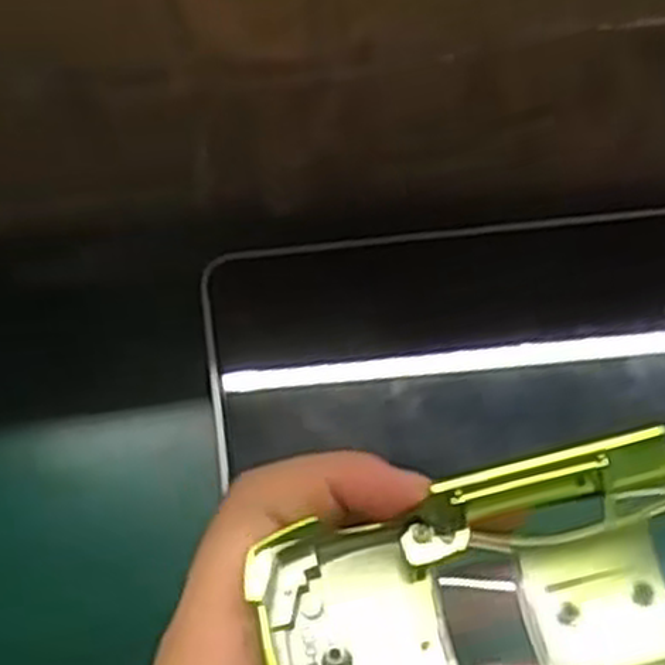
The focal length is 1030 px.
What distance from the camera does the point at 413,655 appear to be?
21.7cm

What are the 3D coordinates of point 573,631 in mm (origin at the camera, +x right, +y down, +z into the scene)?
(55, 68, 227)

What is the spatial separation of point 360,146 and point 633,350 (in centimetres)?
10.2

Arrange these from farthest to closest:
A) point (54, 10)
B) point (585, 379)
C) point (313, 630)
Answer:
1. point (585, 379)
2. point (313, 630)
3. point (54, 10)

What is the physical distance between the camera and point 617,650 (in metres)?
0.225

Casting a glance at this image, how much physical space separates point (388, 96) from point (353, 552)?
0.104m

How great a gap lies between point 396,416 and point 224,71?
0.376ft

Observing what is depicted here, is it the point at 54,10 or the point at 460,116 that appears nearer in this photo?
the point at 54,10

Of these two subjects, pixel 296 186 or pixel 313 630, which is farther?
pixel 296 186

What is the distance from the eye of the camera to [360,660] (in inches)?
8.51

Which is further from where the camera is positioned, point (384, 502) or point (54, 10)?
point (384, 502)

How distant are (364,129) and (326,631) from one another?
0.379ft

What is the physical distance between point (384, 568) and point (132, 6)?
125mm

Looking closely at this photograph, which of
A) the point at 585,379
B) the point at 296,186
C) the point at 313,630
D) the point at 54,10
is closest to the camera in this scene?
the point at 54,10

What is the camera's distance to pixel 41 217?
0.270m

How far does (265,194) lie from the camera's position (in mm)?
257

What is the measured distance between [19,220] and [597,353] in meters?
0.160

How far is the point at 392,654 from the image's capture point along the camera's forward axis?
217 mm

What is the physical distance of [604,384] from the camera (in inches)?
11.26

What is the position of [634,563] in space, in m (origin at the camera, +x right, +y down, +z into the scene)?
(0.070, 0.054, 0.232)

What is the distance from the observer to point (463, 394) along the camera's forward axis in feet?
0.946

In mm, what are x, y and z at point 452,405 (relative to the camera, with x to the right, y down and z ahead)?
(34, 21, 288)

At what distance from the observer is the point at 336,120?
240mm
